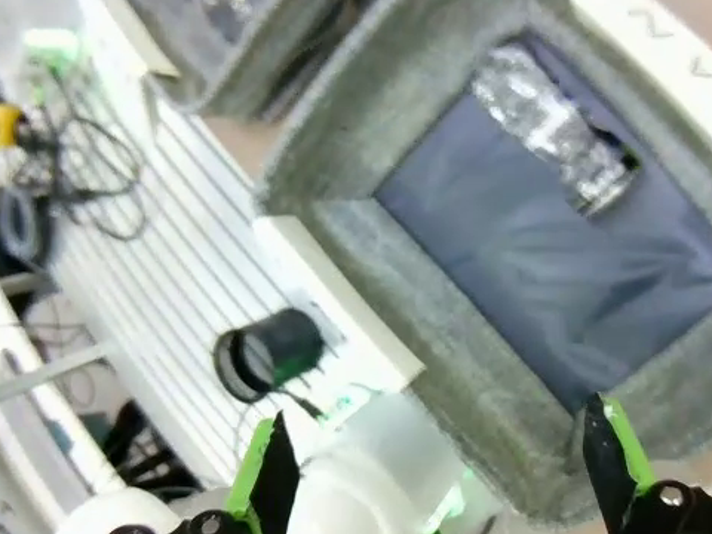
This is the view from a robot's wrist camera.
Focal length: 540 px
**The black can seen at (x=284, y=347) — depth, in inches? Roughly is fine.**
22 in, roughly.

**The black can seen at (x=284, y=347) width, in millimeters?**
70 mm, roughly.

